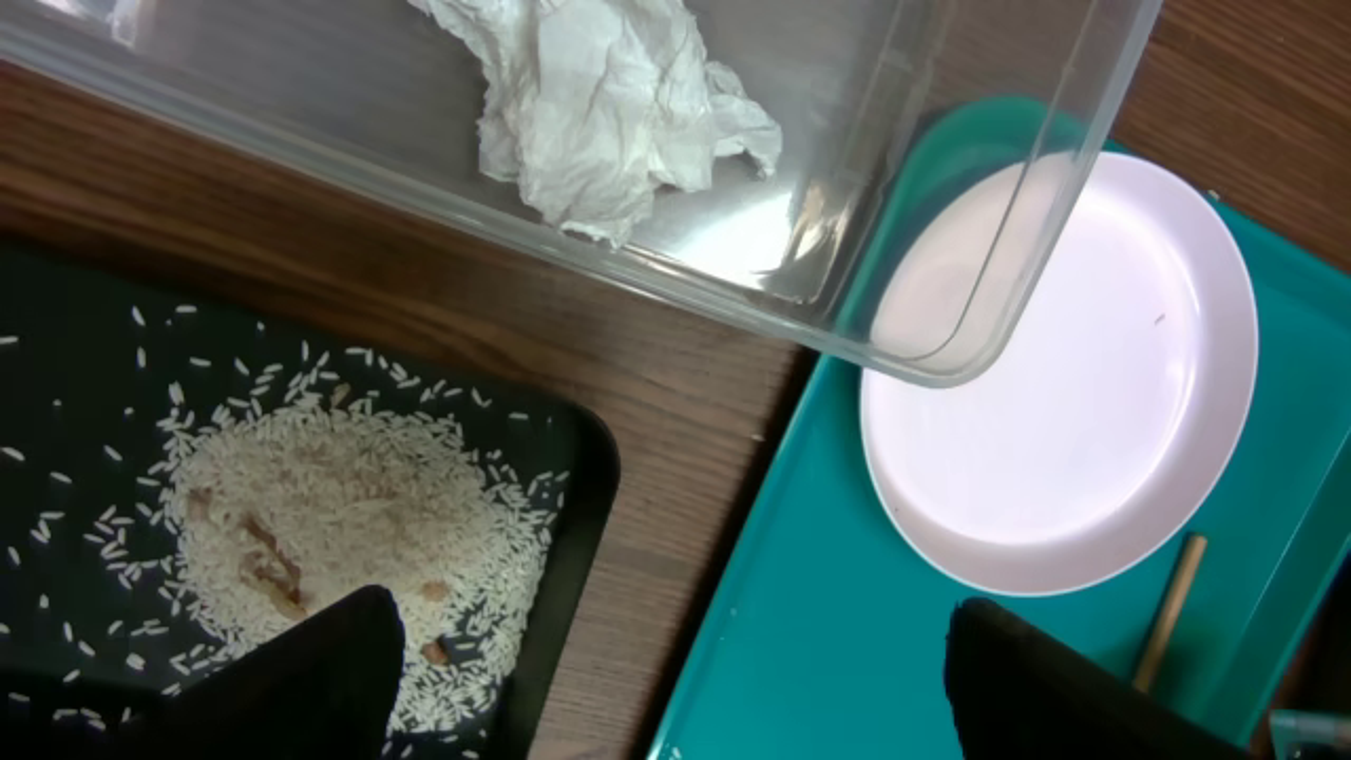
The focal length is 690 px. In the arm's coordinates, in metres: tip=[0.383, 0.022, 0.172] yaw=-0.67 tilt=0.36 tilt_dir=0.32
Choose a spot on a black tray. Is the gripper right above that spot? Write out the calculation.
Black tray: pixel (68, 366)
Where the gripper would land: (581, 397)
Gap right in the image ≈ -0.170 m
Gap up in the image ≈ 0.015 m
Image right, in the arm's axes = (cos(yaw), sin(yaw)) = (cos(-0.67), sin(-0.67)) = (0.784, -0.621)
Image up, in the arm's axes = (-sin(yaw), cos(yaw)) = (0.621, 0.784)
Move = gap right × image right + gap up × image up = -0.170 × (0.784, -0.621) + 0.015 × (0.621, 0.784) = (-0.124, 0.117) m
Target = tip + move = (0.383, 0.022) + (-0.124, 0.117) = (0.259, 0.139) m
Length of the move = √((-0.124)² + 0.117²) = 0.170 m
Lined up (within 0.02 m)? 0.170 ≥ 0.02, so no
